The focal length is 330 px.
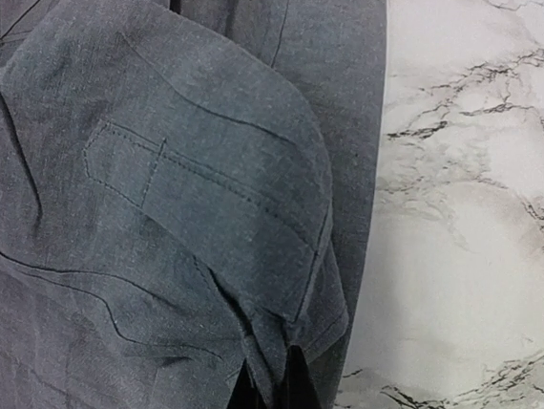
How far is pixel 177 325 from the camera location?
0.119 metres

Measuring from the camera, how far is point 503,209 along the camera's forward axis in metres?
0.123

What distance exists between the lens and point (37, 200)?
13.7 centimetres

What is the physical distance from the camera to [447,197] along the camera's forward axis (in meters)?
0.128

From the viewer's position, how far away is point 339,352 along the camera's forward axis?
119 millimetres

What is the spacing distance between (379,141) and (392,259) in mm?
49

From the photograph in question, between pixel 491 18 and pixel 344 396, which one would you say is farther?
pixel 491 18

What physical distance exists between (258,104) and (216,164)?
2.8cm

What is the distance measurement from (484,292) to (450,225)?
3.4 centimetres

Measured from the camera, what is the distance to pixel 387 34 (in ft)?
0.467

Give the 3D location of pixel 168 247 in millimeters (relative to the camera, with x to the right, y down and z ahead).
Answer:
(-41, 17, 125)

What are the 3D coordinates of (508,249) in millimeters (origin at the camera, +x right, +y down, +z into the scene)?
(105, 20, 120)

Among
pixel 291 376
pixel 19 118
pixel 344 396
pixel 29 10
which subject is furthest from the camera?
pixel 29 10

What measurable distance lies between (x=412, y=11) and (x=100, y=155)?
174 millimetres

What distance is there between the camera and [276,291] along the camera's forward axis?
110 millimetres

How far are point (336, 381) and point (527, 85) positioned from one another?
17.3 cm

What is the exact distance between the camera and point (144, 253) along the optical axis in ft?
0.415

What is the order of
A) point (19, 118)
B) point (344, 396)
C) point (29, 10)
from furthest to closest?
point (29, 10) > point (19, 118) > point (344, 396)

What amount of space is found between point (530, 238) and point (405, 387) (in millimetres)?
87

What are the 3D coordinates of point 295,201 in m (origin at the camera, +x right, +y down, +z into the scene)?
(0.008, -0.001, 0.117)

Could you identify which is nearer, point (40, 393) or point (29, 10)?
point (40, 393)

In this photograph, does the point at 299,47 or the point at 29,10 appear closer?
the point at 299,47

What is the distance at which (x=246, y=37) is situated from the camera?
13.7 centimetres
